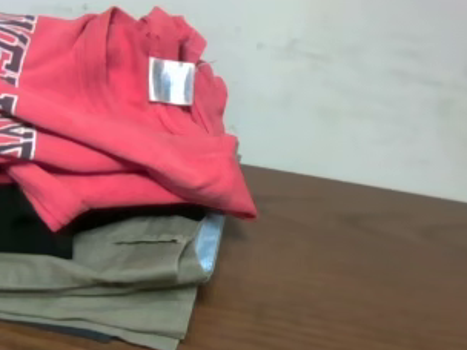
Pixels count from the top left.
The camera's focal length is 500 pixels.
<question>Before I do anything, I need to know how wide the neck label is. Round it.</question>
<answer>0.03 m.</answer>
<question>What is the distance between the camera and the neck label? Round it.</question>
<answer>0.37 m.</answer>
